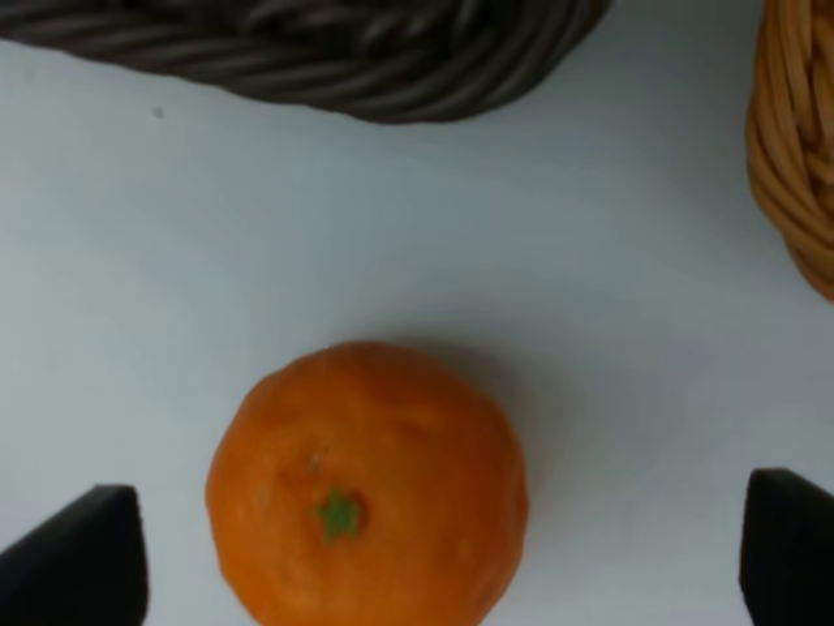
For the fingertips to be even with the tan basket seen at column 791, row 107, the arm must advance 5 cm.
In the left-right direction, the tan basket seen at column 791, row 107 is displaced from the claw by 6 cm to the right.
